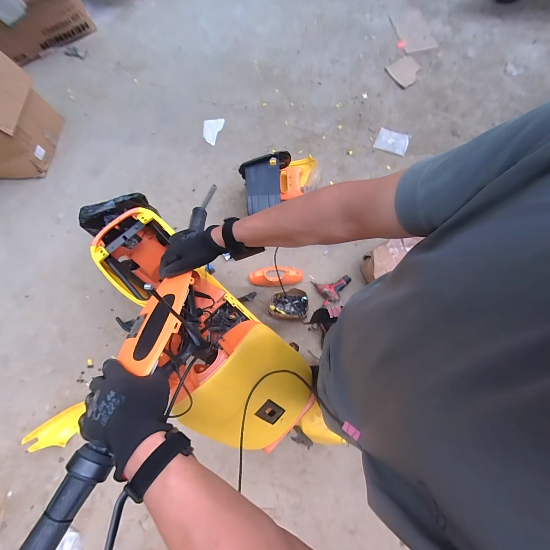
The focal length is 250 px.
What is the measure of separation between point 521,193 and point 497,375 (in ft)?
0.447

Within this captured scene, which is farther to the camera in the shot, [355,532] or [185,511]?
[355,532]

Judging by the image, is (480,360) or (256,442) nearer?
(480,360)

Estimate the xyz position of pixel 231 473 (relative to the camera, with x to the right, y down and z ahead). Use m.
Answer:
(-0.212, 0.961, 1.216)

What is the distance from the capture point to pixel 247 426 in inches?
23.64

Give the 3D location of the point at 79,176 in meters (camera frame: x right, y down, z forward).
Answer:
(-1.384, -0.700, 1.796)

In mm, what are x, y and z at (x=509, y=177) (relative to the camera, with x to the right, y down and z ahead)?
(184, -76, 195)

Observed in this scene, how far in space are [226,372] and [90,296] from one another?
1451mm

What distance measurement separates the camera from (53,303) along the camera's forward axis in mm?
1534

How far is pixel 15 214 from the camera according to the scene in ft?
5.661

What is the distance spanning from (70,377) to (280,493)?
1254 mm

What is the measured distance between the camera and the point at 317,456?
1238mm

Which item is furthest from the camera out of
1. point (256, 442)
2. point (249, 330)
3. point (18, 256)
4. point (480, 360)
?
point (18, 256)

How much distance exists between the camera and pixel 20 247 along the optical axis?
1.670m

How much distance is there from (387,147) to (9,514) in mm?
2932

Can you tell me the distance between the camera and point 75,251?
162.4cm

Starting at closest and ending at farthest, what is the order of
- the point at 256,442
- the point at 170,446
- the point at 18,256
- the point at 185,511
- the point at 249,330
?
the point at 185,511 → the point at 170,446 → the point at 249,330 → the point at 256,442 → the point at 18,256

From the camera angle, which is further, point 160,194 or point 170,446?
point 160,194

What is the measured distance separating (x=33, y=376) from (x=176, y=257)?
1583mm

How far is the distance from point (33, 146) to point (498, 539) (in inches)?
101.31

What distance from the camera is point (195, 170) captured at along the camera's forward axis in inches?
70.83

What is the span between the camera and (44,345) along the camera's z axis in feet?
4.768

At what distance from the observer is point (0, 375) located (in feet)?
4.633
